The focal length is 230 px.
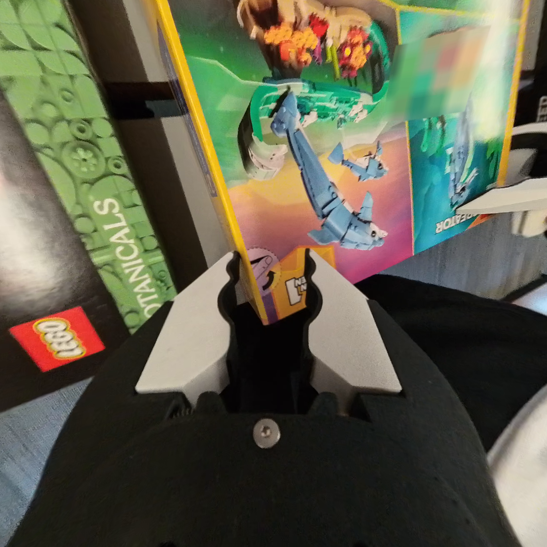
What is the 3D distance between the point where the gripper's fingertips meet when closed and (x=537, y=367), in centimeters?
25.8

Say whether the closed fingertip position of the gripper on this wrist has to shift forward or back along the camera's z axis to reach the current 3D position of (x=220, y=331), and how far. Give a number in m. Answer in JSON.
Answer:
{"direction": "back", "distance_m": 0.073}

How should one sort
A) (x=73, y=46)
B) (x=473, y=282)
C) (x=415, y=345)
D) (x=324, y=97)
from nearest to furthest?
(x=415, y=345) → (x=73, y=46) → (x=324, y=97) → (x=473, y=282)

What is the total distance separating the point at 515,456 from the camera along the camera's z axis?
15.2 cm

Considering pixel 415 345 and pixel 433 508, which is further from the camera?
pixel 415 345

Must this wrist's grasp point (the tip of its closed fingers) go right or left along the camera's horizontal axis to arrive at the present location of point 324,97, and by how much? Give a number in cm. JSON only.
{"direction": "right", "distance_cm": 3.1}

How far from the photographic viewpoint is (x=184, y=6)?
0.102 m

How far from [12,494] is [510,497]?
1476 mm

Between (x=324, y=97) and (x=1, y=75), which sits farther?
(x=324, y=97)

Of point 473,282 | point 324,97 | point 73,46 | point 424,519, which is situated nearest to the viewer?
point 424,519

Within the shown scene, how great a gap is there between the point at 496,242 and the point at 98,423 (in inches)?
89.77

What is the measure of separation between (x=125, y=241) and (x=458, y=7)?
0.261m

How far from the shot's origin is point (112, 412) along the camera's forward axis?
0.058m

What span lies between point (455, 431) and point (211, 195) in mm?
173

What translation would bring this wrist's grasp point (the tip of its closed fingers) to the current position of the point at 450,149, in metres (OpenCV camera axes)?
(0.146, -0.088, 0.037)

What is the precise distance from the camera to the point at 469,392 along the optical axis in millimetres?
199

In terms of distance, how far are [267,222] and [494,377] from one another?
24.1cm

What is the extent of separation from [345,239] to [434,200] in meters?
0.096

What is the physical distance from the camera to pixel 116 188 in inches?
4.52

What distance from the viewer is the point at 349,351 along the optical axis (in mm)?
72

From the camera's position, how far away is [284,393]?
0.237 metres

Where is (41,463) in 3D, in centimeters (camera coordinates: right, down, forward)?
(-86.4, 70.8, 85.4)

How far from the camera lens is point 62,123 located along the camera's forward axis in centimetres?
10.0

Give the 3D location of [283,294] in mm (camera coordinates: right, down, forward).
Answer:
(8, 15, 166)

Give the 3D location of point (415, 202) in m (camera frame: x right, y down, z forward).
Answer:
(0.118, -0.059, 0.191)

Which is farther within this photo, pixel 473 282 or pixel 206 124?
pixel 473 282

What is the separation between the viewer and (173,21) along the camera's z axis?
0.102m
